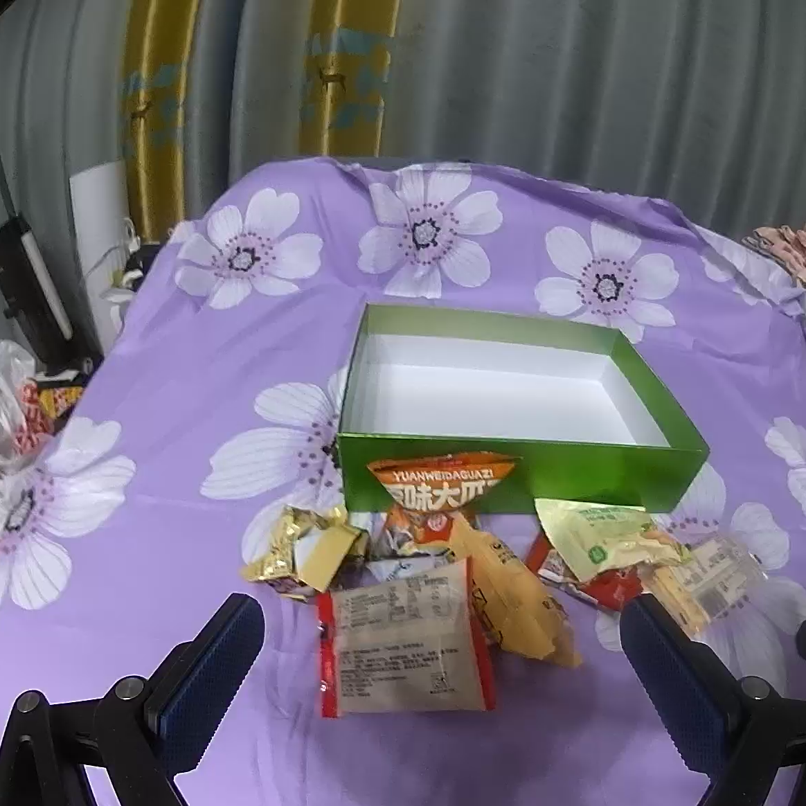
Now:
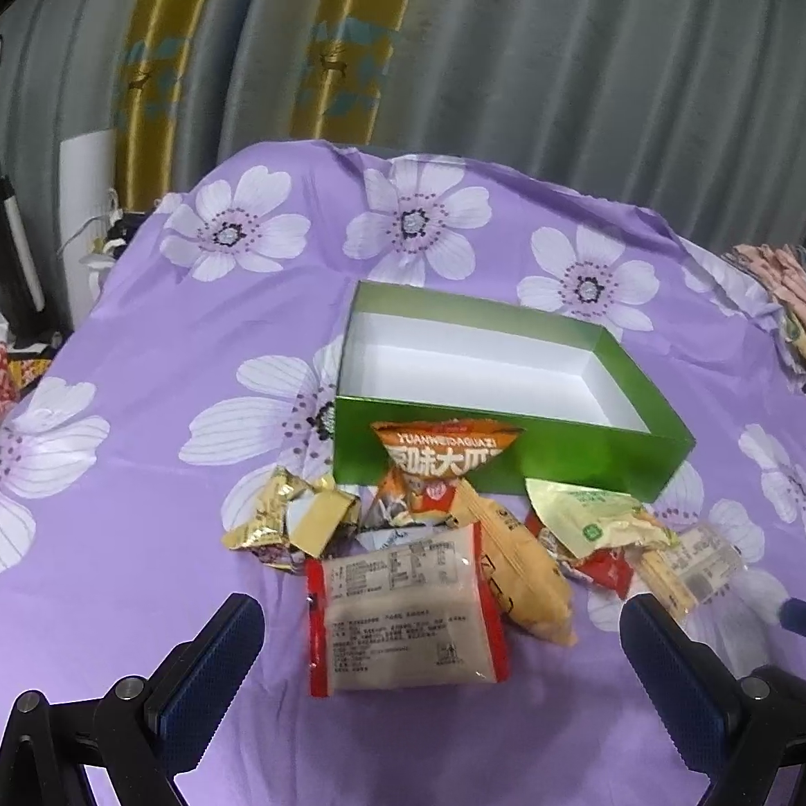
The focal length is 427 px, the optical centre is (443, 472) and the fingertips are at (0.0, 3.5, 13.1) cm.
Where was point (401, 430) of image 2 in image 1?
[397, 468]
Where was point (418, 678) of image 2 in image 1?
[415, 704]
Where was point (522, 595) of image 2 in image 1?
[510, 630]
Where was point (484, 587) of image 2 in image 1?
[475, 621]
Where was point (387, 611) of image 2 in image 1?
[386, 643]
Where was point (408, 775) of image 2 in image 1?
[410, 788]
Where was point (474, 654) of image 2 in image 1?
[465, 684]
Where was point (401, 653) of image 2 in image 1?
[399, 681]
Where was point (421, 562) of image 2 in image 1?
[416, 597]
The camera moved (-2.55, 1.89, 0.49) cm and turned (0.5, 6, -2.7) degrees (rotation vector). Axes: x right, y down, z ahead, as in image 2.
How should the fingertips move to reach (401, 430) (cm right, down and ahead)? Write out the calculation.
In image 1: (397, 468)
Lens distortion: small
With the camera's turn undone = (397, 468) rotated by (-0.5, -6, 2.7) degrees = (351, 468)
Disparity in x = 351 - 401 = -50 px
Pixels from centre = 351 - 443 = -92 px
Depth = (focal length * move right - pixels from centre * move ahead) / disparity = (427 * (-2.55) - (-92) * 0.49) / (-50) = (-1088.85 - (-45.08)) / (-50) = -1043.77 / (-50) = 20.9 cm
Right of the camera = (x - centre x) * depth / focal length = (401 - 443) * 20.9 / 427 = -2.1 cm
Down from the camera = (y - centre y) * depth / focal length = (430 - 472) * 20.9 / 427 = -2.1 cm
Offset = (right, down, depth) - fingertips = (-2.1, -2.1, 20.9) - (0.0, 3.5, 13.1) = (-2.1, -5.6, 7.8) cm
Between the fingers? no
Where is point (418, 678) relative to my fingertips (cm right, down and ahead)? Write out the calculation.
In image 1: (415, 704)
Lens distortion: large, but it mostly cancels out here
With the camera's turn undone = (415, 704) rotated by (-0.5, -6, 2.7) degrees = (358, 709)
Disparity in x = 358 - 418 = -60 px
Pixels from centre = 358 - 443 = -85 px
Depth = (focal length * move right - pixels from centre * move ahead) / disparity = (427 * (-2.55) - (-85) * 0.49) / (-60) = (-1088.85 - (-41.65)) / (-60) = -1047.2 / (-60) = 17.5 cm
Right of the camera ≈ -1.1 cm
Down from the camera ≈ 9.2 cm
Offset = (right, down, depth) - fingertips = (-1.1, 9.2, 17.5) - (0.0, 3.5, 13.1) = (-1.1, 5.7, 4.4) cm
Between the fingers? no
